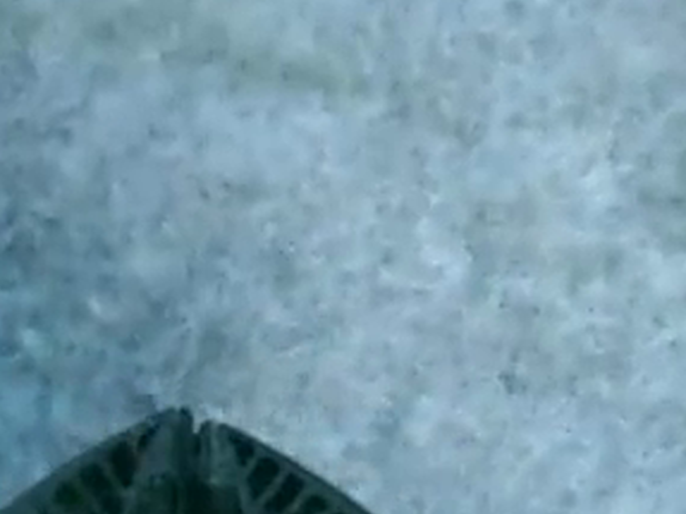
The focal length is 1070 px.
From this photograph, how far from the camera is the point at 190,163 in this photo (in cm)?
13.8

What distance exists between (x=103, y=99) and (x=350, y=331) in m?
0.044

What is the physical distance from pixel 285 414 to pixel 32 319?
3.4cm

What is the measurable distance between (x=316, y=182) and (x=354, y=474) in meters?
0.037

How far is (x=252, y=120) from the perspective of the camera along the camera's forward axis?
140mm

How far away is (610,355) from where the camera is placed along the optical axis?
0.143 meters

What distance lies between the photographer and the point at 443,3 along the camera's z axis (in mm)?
145

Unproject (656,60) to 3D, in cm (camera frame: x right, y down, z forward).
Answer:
(4.2, -2.6, 14.8)

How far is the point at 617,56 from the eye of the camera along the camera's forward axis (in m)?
0.147

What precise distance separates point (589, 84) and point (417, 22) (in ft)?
0.080

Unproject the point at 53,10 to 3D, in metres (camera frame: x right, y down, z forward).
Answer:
(-0.038, -0.032, 0.138)

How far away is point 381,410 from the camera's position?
0.138 m

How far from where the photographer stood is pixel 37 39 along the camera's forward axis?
0.137 m

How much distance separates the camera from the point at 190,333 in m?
0.135

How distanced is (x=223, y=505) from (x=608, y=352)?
5.9 centimetres

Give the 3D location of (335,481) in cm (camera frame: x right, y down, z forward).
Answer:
(-0.1, 2.8, 13.6)

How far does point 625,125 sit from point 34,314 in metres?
0.081

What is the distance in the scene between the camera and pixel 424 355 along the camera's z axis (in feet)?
0.456
